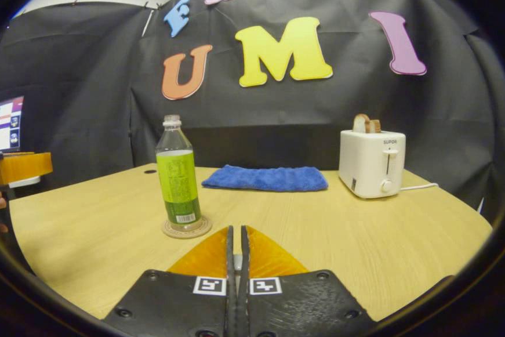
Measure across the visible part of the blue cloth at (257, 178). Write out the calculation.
Real size ~ 33.7 cm
Edge pixels: (209, 177), (326, 180)
Size in the image = sqrt((326 - 209)**2 + (180 - 177)**2) = 117 px
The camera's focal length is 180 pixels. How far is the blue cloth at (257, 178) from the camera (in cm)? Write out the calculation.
Depth = focal length * real size / size in the image = 180 * 33.7 / 117 = 51.8 cm
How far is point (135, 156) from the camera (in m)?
1.013
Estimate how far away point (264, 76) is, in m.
0.647
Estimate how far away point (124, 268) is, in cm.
14.8
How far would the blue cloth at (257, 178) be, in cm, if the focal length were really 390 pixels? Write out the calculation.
Depth = focal length * real size / size in the image = 390 * 33.7 / 117 = 112.3 cm
